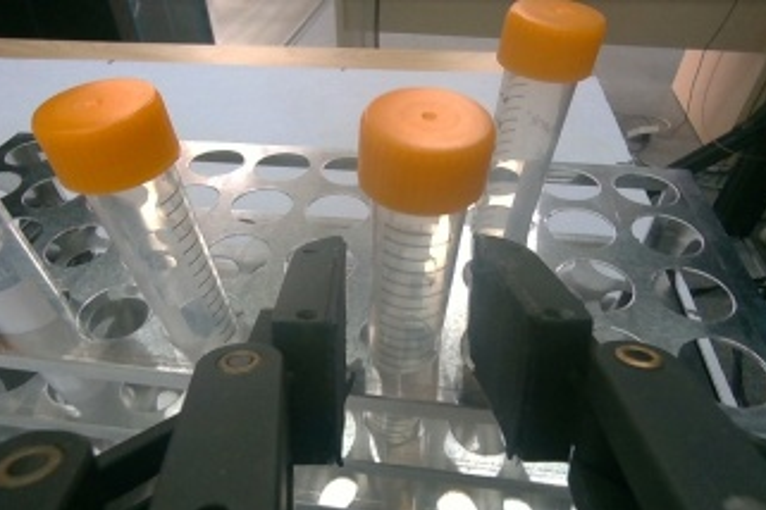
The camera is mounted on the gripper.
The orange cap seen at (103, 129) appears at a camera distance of 7.9 cm.
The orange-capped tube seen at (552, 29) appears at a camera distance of 10.4 cm.
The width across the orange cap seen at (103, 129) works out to 1.9 cm.
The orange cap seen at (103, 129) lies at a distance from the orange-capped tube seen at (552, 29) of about 8.6 cm.
